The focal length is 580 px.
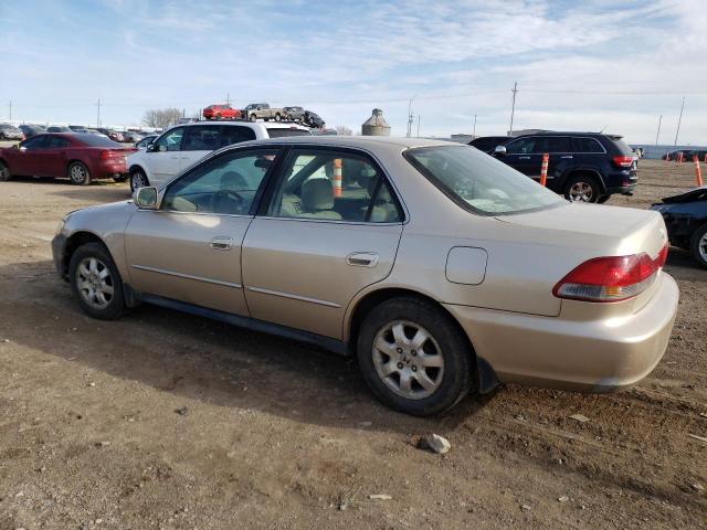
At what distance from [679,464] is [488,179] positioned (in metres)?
1.92

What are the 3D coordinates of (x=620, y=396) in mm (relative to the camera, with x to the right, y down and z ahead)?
(1702, 842, 3670)

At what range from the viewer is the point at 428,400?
10.8ft

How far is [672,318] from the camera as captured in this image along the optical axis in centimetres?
319

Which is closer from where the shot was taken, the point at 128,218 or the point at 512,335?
the point at 512,335

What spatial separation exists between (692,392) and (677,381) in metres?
0.17

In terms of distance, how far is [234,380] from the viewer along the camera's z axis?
3854mm

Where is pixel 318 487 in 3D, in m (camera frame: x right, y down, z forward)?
(-0.16, 1.05, 2.72)

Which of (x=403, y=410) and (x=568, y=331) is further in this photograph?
(x=403, y=410)

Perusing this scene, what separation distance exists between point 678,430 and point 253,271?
2.72 m

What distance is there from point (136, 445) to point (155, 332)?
177cm

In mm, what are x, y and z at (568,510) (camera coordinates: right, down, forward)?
(959, 1098, 2568)

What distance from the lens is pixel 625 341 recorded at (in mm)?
2766

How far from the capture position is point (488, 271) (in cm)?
294

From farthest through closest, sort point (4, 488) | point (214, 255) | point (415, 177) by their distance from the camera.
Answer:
point (214, 255) > point (415, 177) > point (4, 488)

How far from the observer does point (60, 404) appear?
3.46m

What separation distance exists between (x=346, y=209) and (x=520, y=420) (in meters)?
1.63

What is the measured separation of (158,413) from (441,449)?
1649 mm

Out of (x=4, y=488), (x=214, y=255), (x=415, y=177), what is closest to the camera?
(x=4, y=488)

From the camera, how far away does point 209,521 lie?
2469mm

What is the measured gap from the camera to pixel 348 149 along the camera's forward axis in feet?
12.1

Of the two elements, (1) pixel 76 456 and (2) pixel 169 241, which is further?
(2) pixel 169 241

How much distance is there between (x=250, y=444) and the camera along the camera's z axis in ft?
10.1
